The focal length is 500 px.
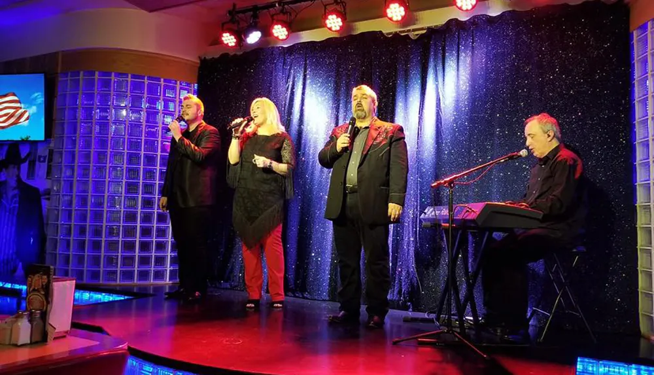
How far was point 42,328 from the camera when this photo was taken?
1.56 m

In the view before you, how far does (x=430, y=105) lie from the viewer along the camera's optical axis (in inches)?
172

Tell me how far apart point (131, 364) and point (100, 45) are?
3934 mm

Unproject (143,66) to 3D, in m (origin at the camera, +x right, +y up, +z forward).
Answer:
(-1.99, 1.31, 5.45)

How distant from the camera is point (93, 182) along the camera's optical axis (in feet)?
17.5

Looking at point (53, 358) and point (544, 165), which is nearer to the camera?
point (53, 358)

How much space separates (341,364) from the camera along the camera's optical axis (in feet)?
8.13

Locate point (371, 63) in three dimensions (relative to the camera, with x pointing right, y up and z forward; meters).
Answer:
(0.41, 1.14, 4.65)

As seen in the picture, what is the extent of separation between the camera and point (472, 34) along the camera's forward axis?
13.9 ft

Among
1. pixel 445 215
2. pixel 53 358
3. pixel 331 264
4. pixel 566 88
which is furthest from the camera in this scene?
pixel 331 264

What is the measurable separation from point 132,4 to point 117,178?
1.83m

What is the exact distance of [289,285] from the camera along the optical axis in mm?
4797

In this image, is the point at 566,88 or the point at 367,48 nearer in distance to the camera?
the point at 566,88

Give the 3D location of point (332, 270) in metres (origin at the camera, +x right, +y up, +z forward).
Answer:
(0.05, -0.76, 4.59)

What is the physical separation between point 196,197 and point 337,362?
2.24m

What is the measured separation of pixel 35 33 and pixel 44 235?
93.3 inches

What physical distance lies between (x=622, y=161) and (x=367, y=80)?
2185 millimetres

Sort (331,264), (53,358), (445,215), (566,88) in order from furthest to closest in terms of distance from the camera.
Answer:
(331,264) → (566,88) → (445,215) → (53,358)

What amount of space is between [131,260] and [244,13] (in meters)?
2.88

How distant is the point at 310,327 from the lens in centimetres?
336

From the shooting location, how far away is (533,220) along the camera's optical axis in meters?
2.89

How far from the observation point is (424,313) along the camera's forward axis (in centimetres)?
412

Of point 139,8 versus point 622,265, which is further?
point 139,8
